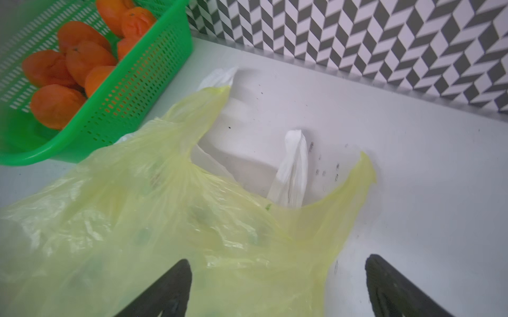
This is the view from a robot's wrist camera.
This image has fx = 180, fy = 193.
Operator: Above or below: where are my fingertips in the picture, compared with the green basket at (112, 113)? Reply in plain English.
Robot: The fingertips appear below the green basket at (112, 113) in the picture.
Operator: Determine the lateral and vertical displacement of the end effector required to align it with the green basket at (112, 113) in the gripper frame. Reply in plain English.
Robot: Go 9.4 inches to the left and 1.3 inches up.
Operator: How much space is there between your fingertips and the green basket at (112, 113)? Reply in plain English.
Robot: About 12.5 inches from the green basket.
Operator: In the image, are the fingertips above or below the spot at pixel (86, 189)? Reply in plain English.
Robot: The fingertips appear below the spot at pixel (86, 189) in the image.
